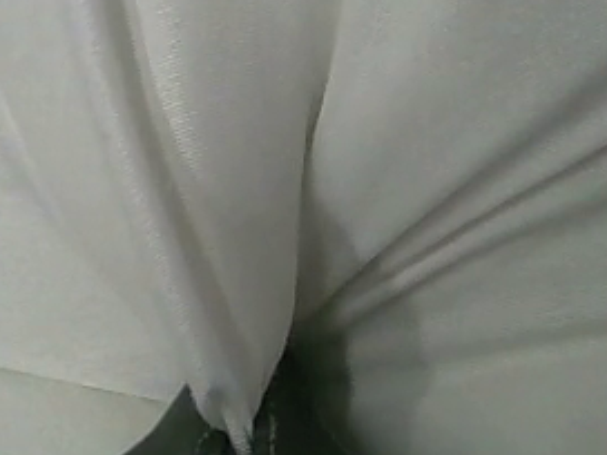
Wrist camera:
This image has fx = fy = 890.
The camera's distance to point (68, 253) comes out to 6 inches.
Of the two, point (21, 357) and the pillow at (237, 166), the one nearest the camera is the pillow at (237, 166).
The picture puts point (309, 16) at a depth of 5 inches.
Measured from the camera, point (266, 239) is 6 inches away.
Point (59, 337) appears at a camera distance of 6 inches.
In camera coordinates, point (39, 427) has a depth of 6 inches.
